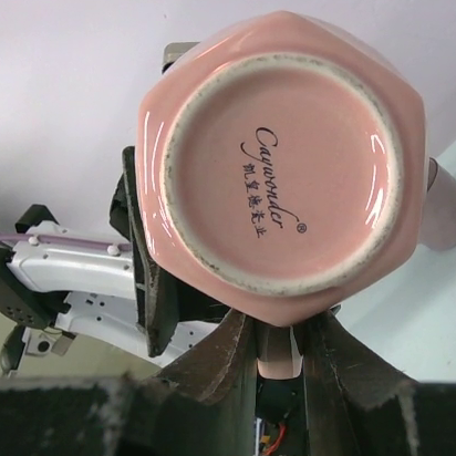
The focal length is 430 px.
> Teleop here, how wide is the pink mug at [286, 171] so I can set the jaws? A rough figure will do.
6 cm
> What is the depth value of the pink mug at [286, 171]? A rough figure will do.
9 cm
